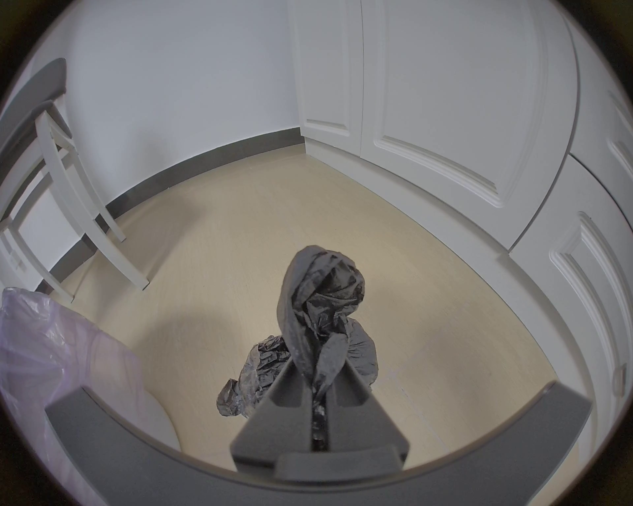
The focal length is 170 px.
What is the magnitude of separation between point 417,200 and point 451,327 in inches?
10.23

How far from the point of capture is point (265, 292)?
0.879 feet

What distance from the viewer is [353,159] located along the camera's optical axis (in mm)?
457

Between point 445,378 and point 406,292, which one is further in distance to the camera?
point 406,292

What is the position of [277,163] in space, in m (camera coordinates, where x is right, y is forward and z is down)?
(-0.163, 0.665, -0.383)

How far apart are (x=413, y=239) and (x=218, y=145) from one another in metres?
0.91

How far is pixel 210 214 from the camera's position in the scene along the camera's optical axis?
1.434ft

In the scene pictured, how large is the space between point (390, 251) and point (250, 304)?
0.26 m

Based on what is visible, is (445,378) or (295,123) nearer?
(445,378)

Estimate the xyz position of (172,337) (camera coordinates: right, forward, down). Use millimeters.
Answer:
(-239, 213, 140)

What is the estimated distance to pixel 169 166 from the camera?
60.4cm

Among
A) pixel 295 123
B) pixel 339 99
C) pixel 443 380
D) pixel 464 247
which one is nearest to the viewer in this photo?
pixel 443 380

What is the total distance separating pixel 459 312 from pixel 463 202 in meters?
0.18

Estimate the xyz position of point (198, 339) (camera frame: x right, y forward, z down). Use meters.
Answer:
(-0.182, 0.215, 0.132)

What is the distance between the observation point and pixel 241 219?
0.41 m

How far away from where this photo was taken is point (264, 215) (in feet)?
1.34

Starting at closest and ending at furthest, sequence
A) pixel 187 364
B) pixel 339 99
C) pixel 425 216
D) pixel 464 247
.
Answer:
pixel 187 364 < pixel 464 247 < pixel 425 216 < pixel 339 99

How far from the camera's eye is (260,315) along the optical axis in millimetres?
242

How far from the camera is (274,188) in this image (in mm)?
501

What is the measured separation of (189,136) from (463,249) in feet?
3.49

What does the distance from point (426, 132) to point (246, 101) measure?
803 millimetres

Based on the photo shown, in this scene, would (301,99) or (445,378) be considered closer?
(445,378)

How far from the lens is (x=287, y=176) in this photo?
0.56 m
